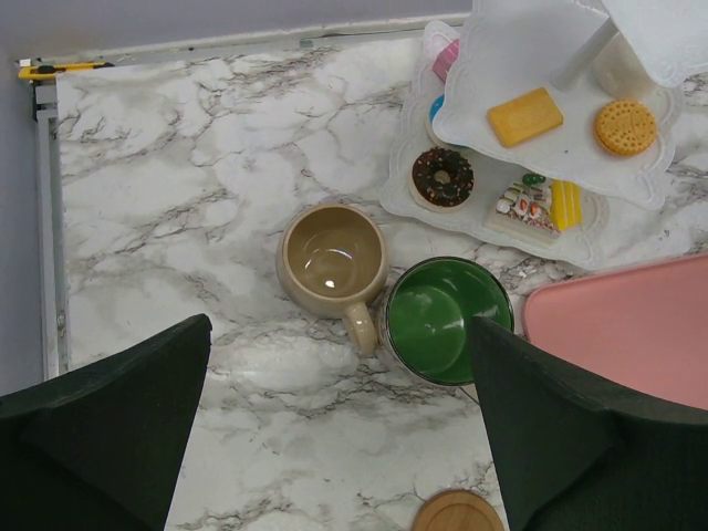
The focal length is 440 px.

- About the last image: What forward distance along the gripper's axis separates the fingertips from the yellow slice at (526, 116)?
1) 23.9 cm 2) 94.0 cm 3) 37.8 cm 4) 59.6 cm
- 1) 23.9 cm
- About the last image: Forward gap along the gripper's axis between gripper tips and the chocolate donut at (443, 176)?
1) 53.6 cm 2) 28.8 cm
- 2) 28.8 cm
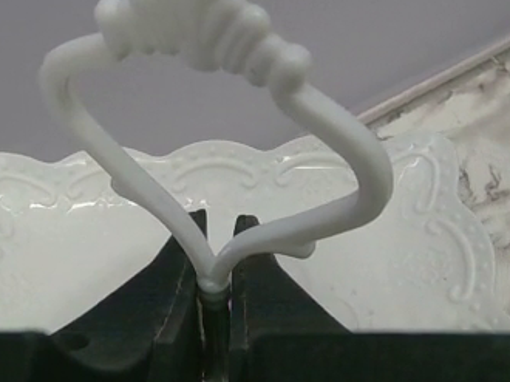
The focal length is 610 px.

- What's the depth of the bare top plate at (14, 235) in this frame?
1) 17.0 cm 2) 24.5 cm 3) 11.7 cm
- 1) 17.0 cm
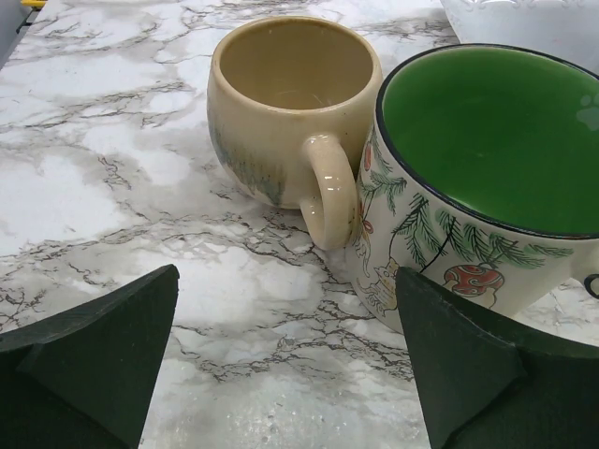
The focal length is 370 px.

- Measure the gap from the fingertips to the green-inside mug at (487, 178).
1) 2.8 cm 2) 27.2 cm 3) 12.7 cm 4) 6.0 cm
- 3) 12.7 cm
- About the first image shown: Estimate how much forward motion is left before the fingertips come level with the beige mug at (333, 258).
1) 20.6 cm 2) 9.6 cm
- 1) 20.6 cm
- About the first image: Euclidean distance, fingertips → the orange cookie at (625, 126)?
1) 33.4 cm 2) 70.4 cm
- 1) 33.4 cm
